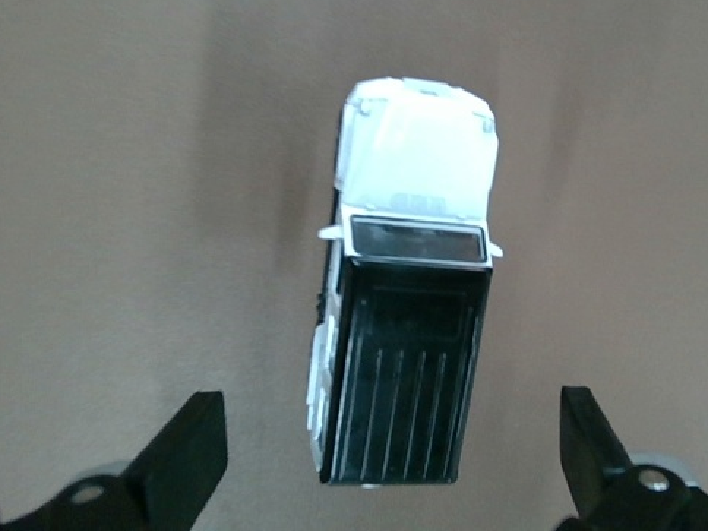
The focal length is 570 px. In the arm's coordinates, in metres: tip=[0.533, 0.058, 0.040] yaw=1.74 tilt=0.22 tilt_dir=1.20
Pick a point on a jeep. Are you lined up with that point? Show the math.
Jeep: at (404, 319)
Where the gripper would land: (396, 400)
Offset right in the picture ≈ 0.003 m
Offset up in the picture ≈ 0.025 m
Picture right, in the arm's axes = (cos(yaw), sin(yaw)) = (cos(1.74), sin(1.74)) = (-0.168, 0.986)
Picture up, in the arm's axes = (-sin(yaw), cos(yaw)) = (-0.986, -0.168)
Move = offset right · picture right + offset up · picture up = 0.003 · (-0.168, 0.986) + 0.025 · (-0.986, -0.168) = (-0.025, -0.001) m
Goal = tip + move = (0.533, 0.058) + (-0.025, -0.001) = (0.508, 0.057) m
Distance to move = √((-0.025)² + (-0.001)²) = 0.025 m
Lined up (within 0.02 m)? 0.025 ≥ 0.02, so no
